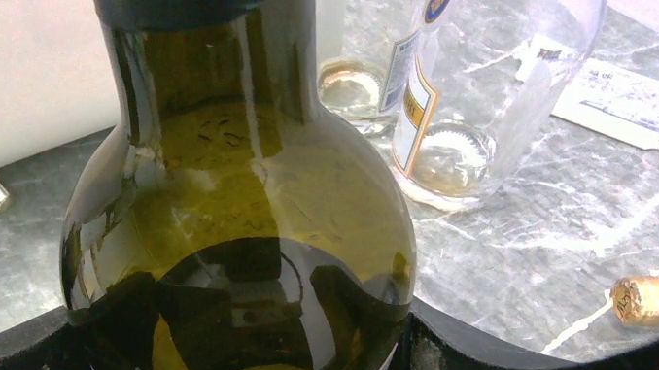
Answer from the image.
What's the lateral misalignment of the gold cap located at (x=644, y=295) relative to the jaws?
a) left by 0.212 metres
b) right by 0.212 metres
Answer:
b
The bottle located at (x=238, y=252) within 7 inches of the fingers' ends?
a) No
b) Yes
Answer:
b
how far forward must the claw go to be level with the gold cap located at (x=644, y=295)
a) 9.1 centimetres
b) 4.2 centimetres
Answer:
b
